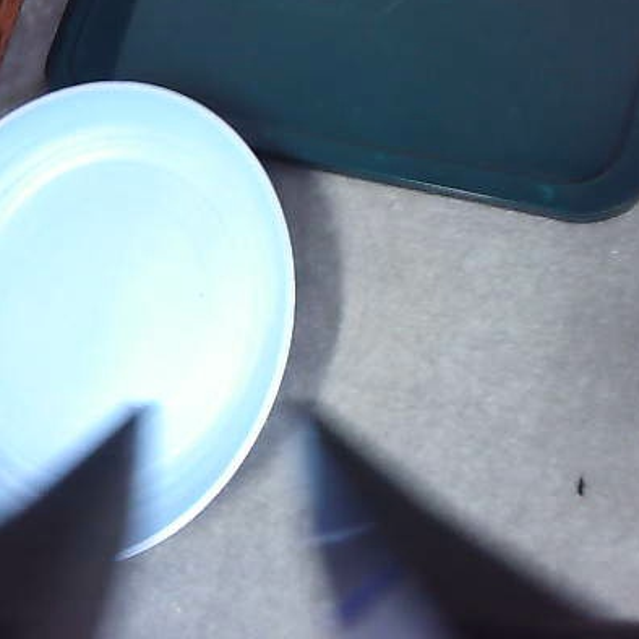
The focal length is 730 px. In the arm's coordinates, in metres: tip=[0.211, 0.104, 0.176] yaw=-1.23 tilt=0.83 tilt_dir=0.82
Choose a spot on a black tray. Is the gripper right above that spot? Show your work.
Black tray: pixel (450, 26)
Going straight down, the gripper lands at: (417, 469)
Offset right in the image ≈ 0.029 m
Offset up in the image ≈ 0.162 m
Image right, in the arm's axes = (cos(yaw), sin(yaw)) = (cos(-1.23), sin(-1.23)) = (0.334, -0.942)
Image up, in the arm's axes = (-sin(yaw), cos(yaw)) = (0.942, 0.334)
Move = offset right · image right + offset up · image up = 0.029 · (0.334, -0.942) + 0.162 · (0.942, 0.334) = (0.162, 0.027) m
Target = tip + move = (0.211, 0.104) + (0.162, 0.027) = (0.373, 0.131) m
Distance to move = √(0.162² + 0.027²) = 0.164 m
Lined up (within 0.02 m)? 0.164 ≥ 0.02, so no
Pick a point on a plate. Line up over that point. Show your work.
Plate: pixel (93, 270)
Going straight down, the gripper lands at: (417, 469)
Offset right in the image ≈ -0.133 m
Offset up in the image ≈ 0.085 m
Image right, in the arm's axes = (cos(yaw), sin(yaw)) = (cos(-1.23), sin(-1.23)) = (0.334, -0.942)
Image up, in the arm's axes = (-sin(yaw), cos(yaw)) = (0.942, 0.334)
Move = offset right · image right + offset up · image up = -0.133 · (0.334, -0.942) + 0.085 · (0.942, 0.334) = (0.036, 0.154) m
Target = tip + move = (0.211, 0.104) + (0.036, 0.154) = (0.247, 0.258) m
Distance to move = √(0.036² + 0.154²) = 0.158 m
Lined up to begin with (within 0.02 m)? 0.158 ≥ 0.02, so no
